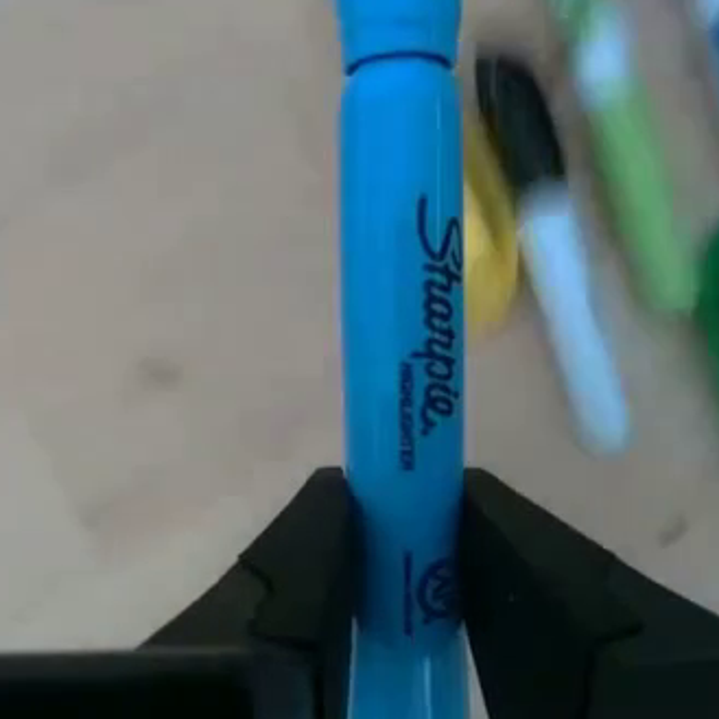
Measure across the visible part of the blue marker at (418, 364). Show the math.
Actual size ~ 1.5 cm
Opposite edges: (344, 365), (464, 364)
Size in pixels = sqrt((464 - 344)**2 + (365 - 364)**2) = 120 px
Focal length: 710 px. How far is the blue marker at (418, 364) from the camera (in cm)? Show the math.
Distance from the camera = focal length * actual size / size in pixels = 710 * 1.5 / 120 = 8.9 cm
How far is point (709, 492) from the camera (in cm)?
14.1
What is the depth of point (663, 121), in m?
0.14
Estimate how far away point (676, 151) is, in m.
0.14
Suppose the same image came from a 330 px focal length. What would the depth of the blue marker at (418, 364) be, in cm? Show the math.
Distance from the camera = focal length * actual size / size in pixels = 330 * 1.5 / 120 = 4.1 cm
